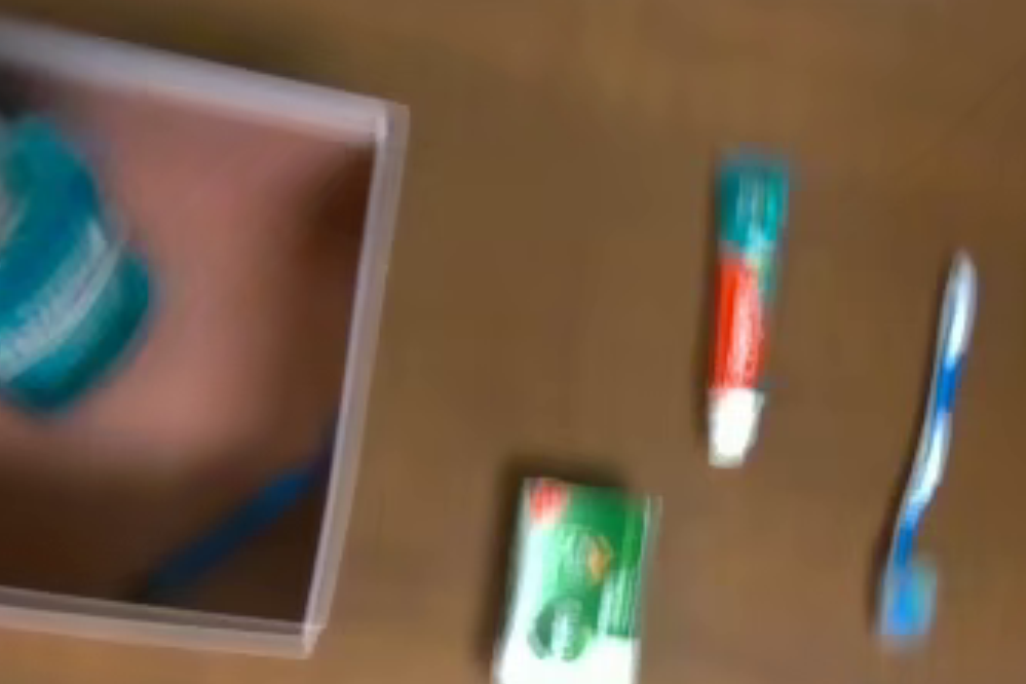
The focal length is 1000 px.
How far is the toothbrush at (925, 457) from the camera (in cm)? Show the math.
Real span ≈ 19.2 cm
Edge pixels: (900, 641), (952, 262)
Span in pixels = √((952 − 900)² + (641 − 262)²) = 383 px
Distance from the camera = focal length × real span ÷ span in pixels = 1000 × 19.2 ÷ 383 = 50.1 cm
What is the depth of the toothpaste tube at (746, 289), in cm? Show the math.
Real span ≈ 15.6 cm
Edge pixels: (738, 464), (754, 154)
Span in pixels = √((754 − 738)² + (464 − 154)²) = 310 px
Distance from the camera = focal length × real span ÷ span in pixels = 1000 × 15.6 ÷ 310 = 50.3 cm
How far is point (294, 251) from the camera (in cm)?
44.1
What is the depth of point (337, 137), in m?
0.369
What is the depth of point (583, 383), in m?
0.462
